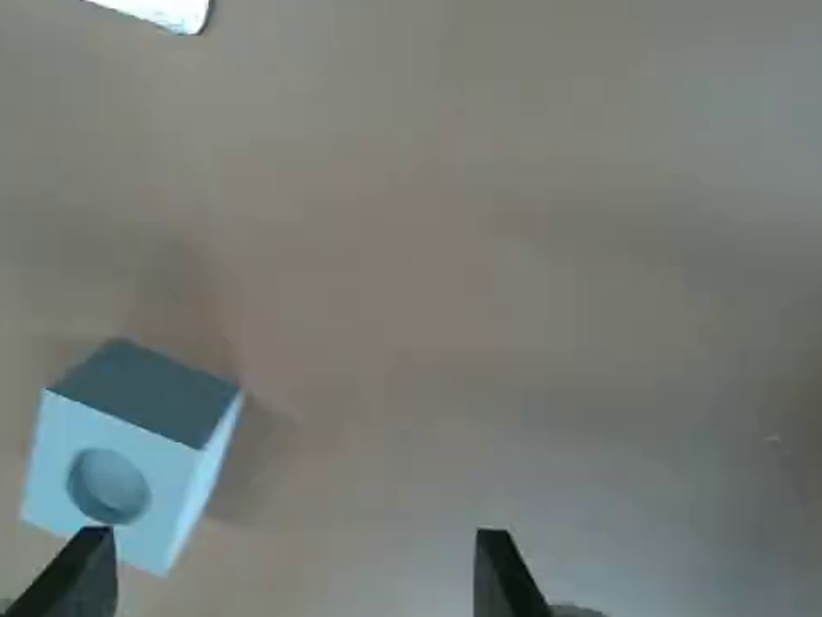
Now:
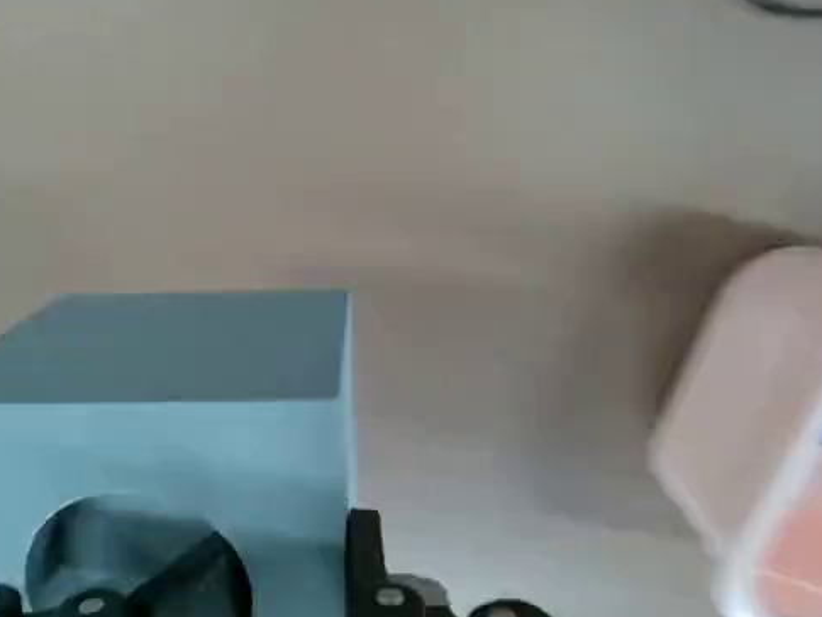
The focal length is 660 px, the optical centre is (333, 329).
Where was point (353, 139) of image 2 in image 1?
[523, 211]
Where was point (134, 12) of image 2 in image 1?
[285, 77]
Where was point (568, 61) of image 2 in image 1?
[803, 117]
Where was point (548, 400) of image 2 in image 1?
[749, 518]
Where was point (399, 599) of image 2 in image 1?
on the gripper
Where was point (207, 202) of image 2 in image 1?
[354, 278]
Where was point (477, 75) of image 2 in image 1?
[679, 136]
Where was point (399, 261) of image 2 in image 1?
[570, 349]
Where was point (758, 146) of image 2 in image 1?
out of view
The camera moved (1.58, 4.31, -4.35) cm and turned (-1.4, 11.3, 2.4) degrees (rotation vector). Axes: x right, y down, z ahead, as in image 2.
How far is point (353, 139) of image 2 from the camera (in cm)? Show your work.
In image 1: (523, 211)
Lens distortion: small
Without the rotation = (523, 211) rotated by (1.4, -11.3, -2.4) degrees = (383, 194)
Disparity in y = 194 - 139 = 55 px
Pixels from centre = 194 - 329 = -135 px
Depth = (focal length × move down - pixels from centre × move ahead) / disparity = (660 × 4.31 - (-135) × (-4.35)) / 55 = (2844.6 - 587.25) / 55 = 2257.35 / 55 = 41.0 cm
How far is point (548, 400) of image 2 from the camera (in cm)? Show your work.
In image 1: (749, 518)
Lens distortion: small
Without the rotation = (749, 518) rotated by (1.4, -11.3, -2.4) degrees = (590, 470)
Disparity in y = 470 - 400 = 70 px
Pixels from centre = 470 - 329 = 141 px
Depth = (focal length × move down - pixels from centre × move ahead) / disparity = (660 × 4.31 - 141 × (-4.35)) / 70 = (2844.6 - (-613.35)) / 70 = 3457.95 / 70 = 49.4 cm
